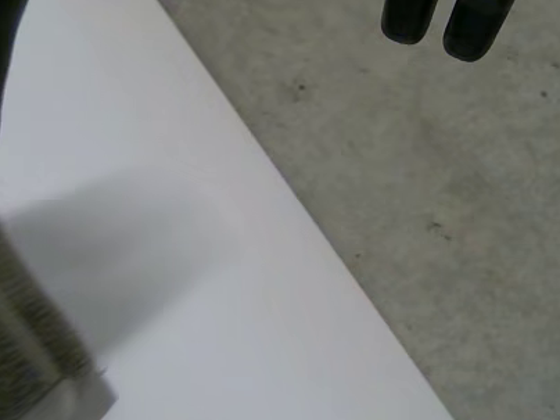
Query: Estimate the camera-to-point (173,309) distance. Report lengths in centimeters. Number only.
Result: 35.1
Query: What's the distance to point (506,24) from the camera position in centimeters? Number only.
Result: 50.6
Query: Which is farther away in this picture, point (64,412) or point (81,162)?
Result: point (81,162)
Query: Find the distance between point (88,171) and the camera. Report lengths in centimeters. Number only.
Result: 35.6
